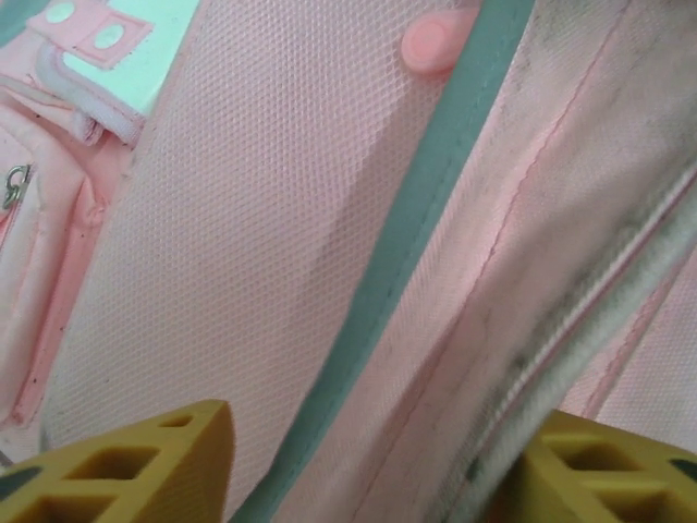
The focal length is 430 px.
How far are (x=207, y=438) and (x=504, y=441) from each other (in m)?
0.05

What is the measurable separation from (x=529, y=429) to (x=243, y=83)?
4.30 inches

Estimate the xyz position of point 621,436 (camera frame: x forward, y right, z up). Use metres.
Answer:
(0.070, 0.046, -0.029)

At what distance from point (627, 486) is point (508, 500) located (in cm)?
2.2

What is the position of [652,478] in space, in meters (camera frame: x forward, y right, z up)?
(0.059, 0.043, -0.030)

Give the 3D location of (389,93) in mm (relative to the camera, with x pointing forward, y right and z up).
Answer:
(106, 11, 42)

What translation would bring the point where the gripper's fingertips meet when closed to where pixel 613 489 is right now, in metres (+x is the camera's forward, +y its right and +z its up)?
(-0.034, 0.035, 0.003)

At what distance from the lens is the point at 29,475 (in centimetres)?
6.3

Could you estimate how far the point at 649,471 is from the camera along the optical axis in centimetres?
6.1

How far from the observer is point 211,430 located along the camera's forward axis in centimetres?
8.2

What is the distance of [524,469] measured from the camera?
0.217 feet

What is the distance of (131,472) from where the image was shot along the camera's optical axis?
74mm

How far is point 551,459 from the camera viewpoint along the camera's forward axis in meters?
0.06

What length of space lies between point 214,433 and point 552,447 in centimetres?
6.2

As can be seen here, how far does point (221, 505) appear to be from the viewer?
8.9cm

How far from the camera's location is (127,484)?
61mm

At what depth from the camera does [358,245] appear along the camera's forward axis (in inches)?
4.14
